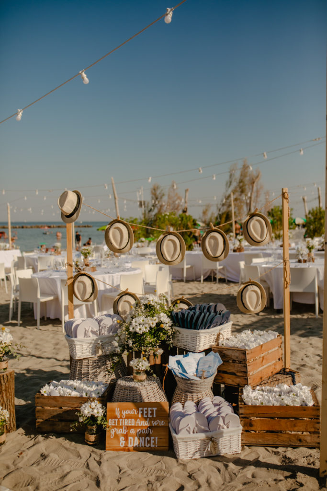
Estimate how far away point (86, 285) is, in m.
3.461
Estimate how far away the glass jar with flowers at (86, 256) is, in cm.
612.9
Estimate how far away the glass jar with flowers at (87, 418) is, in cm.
260.4
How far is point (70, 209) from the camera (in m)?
3.303
